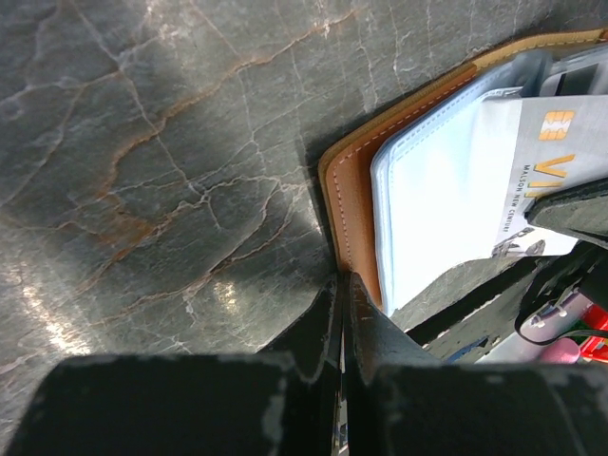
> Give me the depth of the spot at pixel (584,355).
Approximately 53.6 centimetres
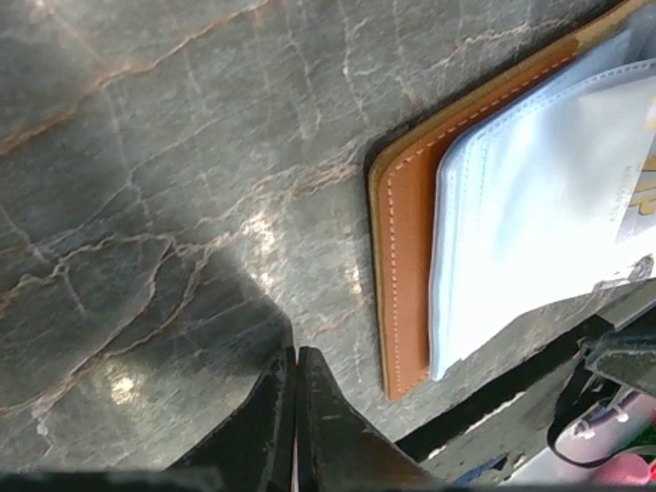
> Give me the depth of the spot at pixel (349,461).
Approximately 8.0 centimetres
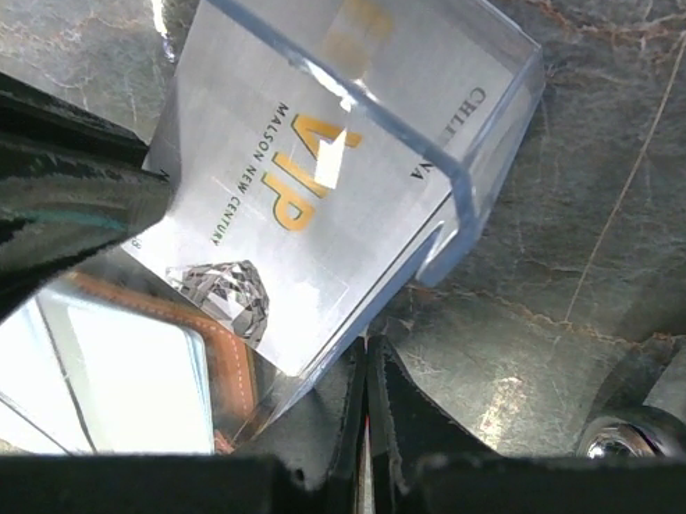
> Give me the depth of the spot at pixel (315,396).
Approximately 10.1 centimetres
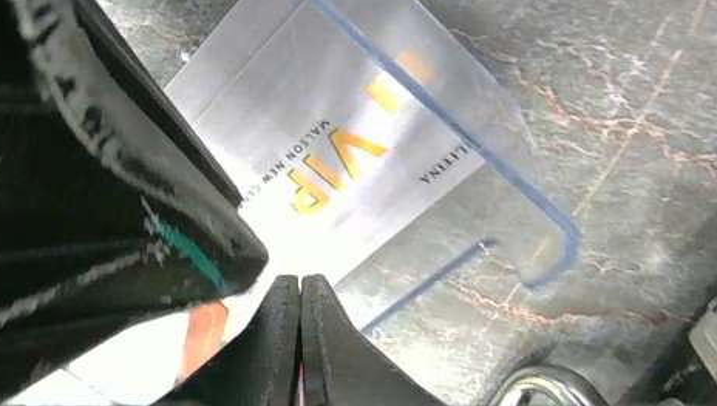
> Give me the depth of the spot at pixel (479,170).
Approximately 17.3 centimetres
